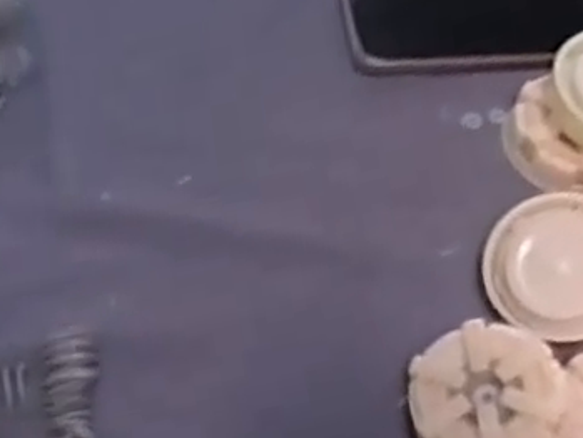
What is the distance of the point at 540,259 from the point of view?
1.637ft

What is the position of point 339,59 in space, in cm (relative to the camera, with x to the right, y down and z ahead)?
(2.5, -8.6, 57.8)

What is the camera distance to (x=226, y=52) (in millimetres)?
576

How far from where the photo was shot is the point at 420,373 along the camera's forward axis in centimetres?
47.0

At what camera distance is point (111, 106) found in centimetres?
55.3

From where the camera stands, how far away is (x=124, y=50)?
57.2 cm

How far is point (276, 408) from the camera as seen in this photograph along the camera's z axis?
1.594 feet

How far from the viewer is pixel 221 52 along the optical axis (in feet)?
1.89

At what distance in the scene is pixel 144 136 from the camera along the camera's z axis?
54.5cm

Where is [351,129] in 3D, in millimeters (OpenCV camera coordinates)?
(30, -47, 565)

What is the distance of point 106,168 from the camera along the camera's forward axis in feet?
1.74

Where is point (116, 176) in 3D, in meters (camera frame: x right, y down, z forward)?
(-0.089, -0.022, 0.529)
